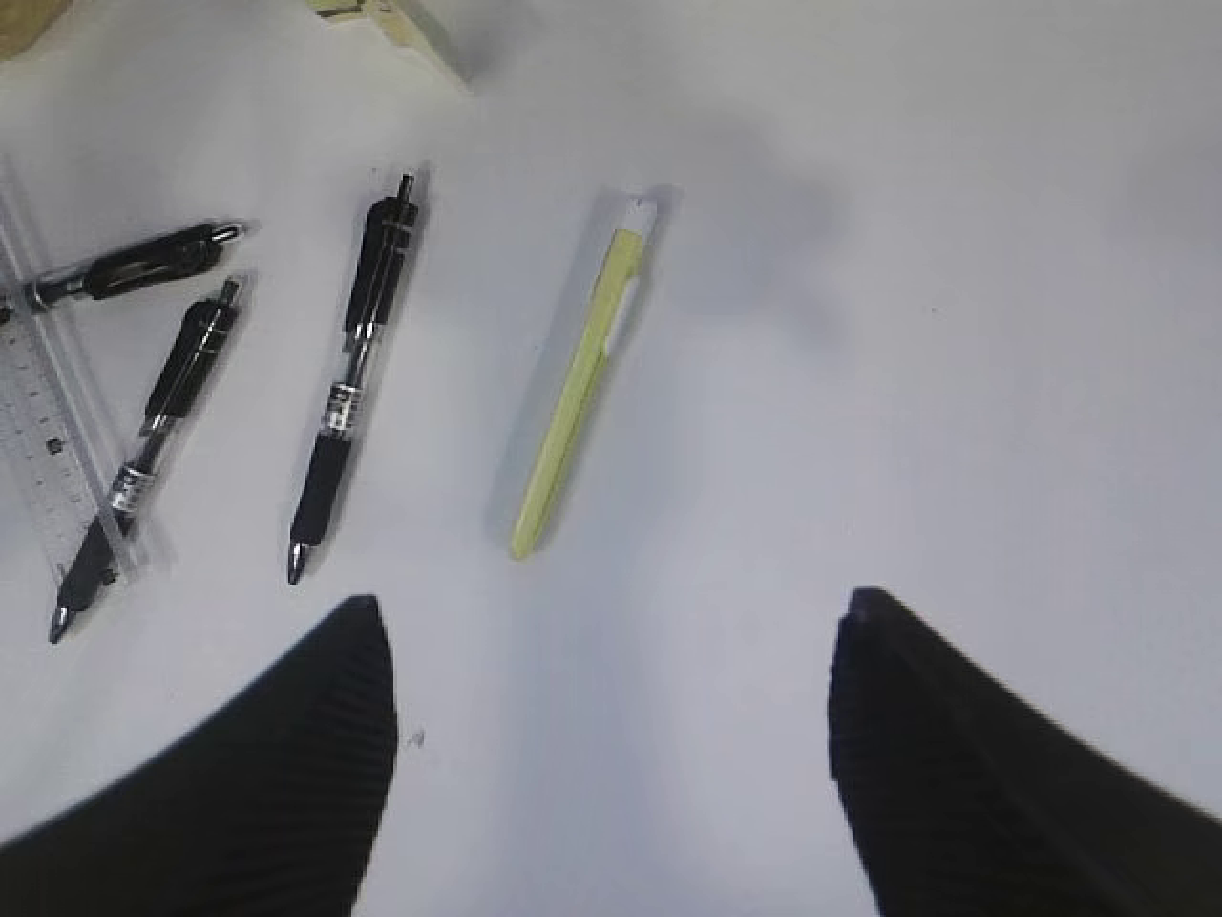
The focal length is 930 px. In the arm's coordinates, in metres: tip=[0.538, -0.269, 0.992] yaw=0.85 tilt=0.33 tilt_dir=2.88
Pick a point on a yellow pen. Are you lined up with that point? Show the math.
Yellow pen: at (583, 392)
Going straight down, the gripper lands at: (683, 419)
Offset right in the picture ≈ -0.033 m
Offset up in the picture ≈ 0.010 m
Picture right, in the arm's axes = (cos(yaw), sin(yaw)) = (cos(0.85), sin(0.85)) = (0.660, 0.751)
Picture up, in the arm's axes = (-sin(yaw), cos(yaw)) = (-0.751, 0.660)
Move = offset right × picture right + offset up × picture up = -0.033 × (0.660, 0.751) + 0.010 × (-0.751, 0.660) = (-0.029, -0.018) m
Target = tip + move = (0.538, -0.269) + (-0.029, -0.018) = (0.509, -0.287) m
Distance to move = √((-0.029)² + (-0.018)²) = 0.034 m
Lined up (within 0.02 m)? 0.034 ≥ 0.02, so no
